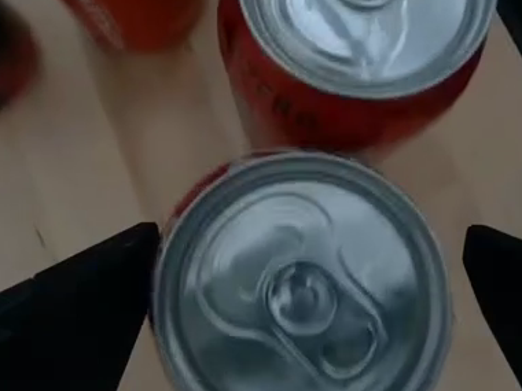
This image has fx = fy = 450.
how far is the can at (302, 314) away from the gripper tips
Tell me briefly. Measured from the fingertips, the can at (302, 314) is 2.9 cm away.
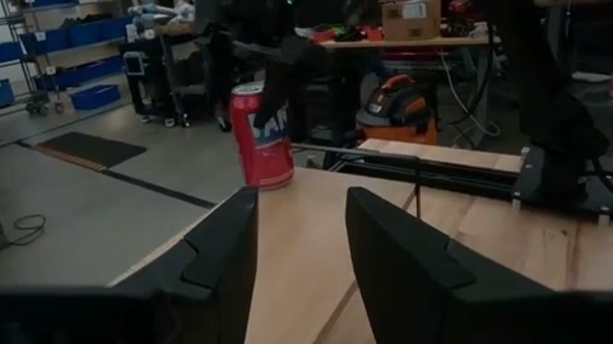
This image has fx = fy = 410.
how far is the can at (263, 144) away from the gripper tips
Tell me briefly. Measured from the fingertips, the can at (263, 144) is 36.5 cm away.
